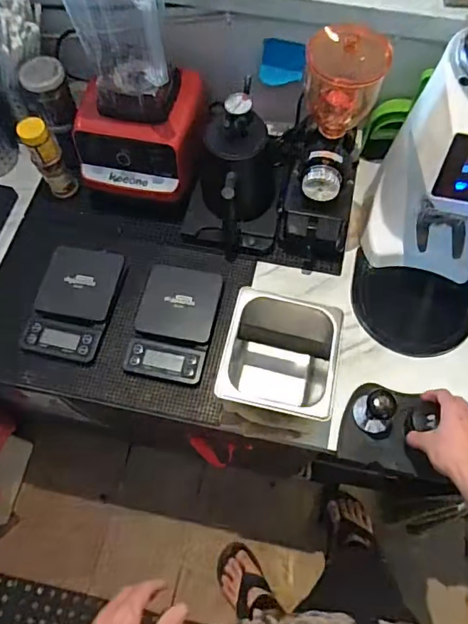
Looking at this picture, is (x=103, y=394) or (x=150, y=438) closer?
(x=103, y=394)

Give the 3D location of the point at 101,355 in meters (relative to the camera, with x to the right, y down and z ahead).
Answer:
(-0.213, 0.070, 0.782)

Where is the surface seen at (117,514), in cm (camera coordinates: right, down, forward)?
(-33.4, 58.3, 141.4)

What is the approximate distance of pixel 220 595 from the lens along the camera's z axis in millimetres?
1289

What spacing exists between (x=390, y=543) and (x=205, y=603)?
51.6 centimetres

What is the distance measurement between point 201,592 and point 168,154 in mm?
1124

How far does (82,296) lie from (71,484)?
858mm

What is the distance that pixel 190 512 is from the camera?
1361 mm

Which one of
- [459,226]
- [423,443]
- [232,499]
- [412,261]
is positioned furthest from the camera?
[232,499]

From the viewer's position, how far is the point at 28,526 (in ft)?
4.622

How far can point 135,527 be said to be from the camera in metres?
1.388

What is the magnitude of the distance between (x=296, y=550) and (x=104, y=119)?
1185 mm

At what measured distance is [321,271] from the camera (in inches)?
32.69

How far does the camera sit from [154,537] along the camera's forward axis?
136.5cm

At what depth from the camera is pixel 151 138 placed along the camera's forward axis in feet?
2.459

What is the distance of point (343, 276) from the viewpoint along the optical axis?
83.1 cm

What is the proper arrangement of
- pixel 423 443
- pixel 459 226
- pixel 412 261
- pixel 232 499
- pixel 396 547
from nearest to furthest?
pixel 423 443
pixel 459 226
pixel 412 261
pixel 396 547
pixel 232 499

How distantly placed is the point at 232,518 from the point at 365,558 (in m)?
0.377

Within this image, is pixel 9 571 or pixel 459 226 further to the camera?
pixel 9 571

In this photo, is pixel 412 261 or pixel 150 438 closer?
pixel 412 261

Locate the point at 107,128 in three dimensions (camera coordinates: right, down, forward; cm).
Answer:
(-20.0, -29.2, 75.8)

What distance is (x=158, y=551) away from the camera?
1.347 meters

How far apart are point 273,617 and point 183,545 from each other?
2.652 ft
